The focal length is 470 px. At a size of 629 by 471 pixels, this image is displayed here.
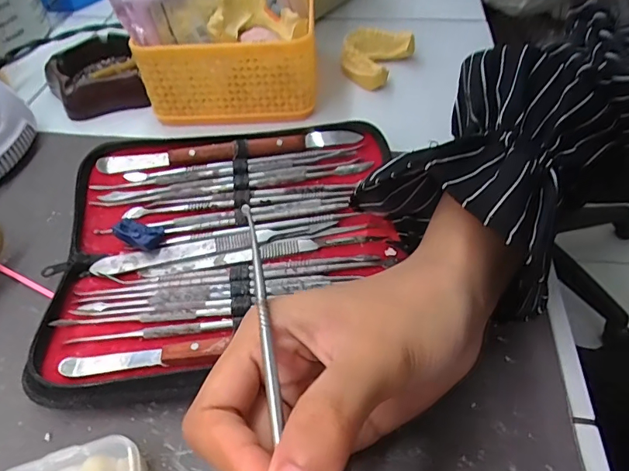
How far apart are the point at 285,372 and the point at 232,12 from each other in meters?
0.29

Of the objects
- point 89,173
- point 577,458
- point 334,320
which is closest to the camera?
point 334,320

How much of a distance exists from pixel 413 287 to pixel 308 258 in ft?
0.32

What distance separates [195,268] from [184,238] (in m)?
0.02

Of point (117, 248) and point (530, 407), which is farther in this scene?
point (117, 248)

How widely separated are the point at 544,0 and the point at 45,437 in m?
0.59

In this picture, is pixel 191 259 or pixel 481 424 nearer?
pixel 481 424

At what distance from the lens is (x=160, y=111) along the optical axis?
0.36m

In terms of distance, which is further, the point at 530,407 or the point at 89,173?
the point at 89,173

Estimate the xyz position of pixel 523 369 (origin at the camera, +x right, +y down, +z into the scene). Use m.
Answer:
(0.100, 0.064, 0.227)

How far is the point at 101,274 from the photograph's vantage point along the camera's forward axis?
262 mm

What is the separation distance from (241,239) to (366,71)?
197 mm

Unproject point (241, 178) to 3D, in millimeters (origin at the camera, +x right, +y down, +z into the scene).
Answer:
(-46, -36, 297)

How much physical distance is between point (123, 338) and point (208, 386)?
9.3 centimetres

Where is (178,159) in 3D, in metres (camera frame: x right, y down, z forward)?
(-0.087, -0.049, 0.303)

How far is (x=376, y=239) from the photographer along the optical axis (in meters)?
0.27

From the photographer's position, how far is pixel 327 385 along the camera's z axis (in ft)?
0.44

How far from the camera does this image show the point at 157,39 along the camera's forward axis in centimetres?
33.8

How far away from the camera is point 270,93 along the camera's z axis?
0.35 metres

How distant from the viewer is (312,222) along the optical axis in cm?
28.2

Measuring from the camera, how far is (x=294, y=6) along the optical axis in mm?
400

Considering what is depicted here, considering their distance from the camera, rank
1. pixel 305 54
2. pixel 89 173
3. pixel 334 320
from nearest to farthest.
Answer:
1. pixel 334 320
2. pixel 89 173
3. pixel 305 54

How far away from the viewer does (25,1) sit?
45.1 cm
